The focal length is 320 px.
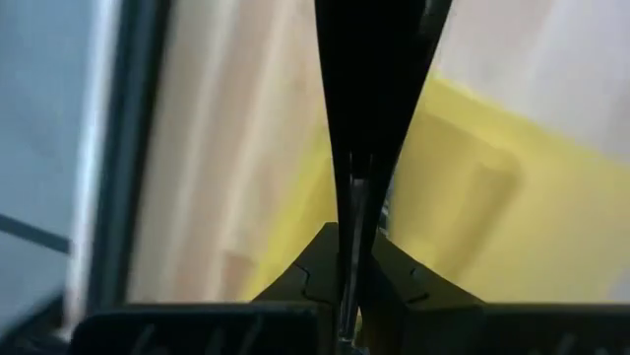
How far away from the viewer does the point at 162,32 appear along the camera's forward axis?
0.167 meters

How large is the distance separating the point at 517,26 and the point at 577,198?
0.331 feet

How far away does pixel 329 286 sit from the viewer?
64mm

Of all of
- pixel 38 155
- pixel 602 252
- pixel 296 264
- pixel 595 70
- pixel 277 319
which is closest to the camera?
pixel 277 319

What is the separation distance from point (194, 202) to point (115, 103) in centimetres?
7.0

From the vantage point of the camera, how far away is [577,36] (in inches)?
6.20

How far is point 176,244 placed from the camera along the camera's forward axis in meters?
0.206

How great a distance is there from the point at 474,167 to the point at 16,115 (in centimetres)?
141.9

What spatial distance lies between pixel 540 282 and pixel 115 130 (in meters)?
0.264

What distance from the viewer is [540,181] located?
17.7 centimetres

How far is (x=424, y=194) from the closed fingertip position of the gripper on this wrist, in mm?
91

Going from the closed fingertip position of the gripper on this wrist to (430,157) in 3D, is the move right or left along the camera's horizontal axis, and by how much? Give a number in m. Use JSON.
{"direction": "right", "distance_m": 0.053}

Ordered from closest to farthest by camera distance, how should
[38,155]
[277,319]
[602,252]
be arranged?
[277,319]
[602,252]
[38,155]

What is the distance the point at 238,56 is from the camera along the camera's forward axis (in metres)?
0.173

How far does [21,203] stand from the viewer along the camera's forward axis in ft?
3.766

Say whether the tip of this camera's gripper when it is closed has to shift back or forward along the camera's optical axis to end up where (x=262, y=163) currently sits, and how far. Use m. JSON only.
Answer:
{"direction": "forward", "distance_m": 0.078}

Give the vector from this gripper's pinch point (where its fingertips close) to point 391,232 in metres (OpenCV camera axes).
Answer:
(0.034, 0.012, 0.082)

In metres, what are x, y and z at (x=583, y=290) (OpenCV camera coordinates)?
(0.161, 0.067, 0.191)

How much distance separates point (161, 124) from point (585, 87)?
231 millimetres

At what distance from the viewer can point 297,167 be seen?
0.186 metres

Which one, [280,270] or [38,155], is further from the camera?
[38,155]

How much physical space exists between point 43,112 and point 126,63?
3.902 ft

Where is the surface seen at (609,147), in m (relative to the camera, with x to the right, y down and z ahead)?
(0.157, -0.018, 0.169)

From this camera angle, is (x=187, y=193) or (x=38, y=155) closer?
(x=187, y=193)

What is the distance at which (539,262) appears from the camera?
189mm

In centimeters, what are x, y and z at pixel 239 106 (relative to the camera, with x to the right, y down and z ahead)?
(-4.4, -4.1, 18.0)
